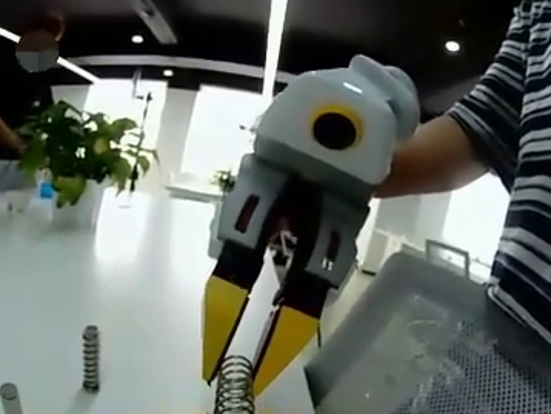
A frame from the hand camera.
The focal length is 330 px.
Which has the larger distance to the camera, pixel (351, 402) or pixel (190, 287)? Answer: pixel (190, 287)
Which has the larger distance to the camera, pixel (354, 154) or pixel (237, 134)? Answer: pixel (237, 134)
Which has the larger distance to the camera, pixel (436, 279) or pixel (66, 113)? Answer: pixel (66, 113)
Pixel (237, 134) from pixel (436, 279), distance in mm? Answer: 4573 mm
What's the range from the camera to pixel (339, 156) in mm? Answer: 172 mm
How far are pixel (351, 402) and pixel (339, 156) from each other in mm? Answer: 230 mm
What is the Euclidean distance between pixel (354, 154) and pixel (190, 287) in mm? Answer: 414 mm
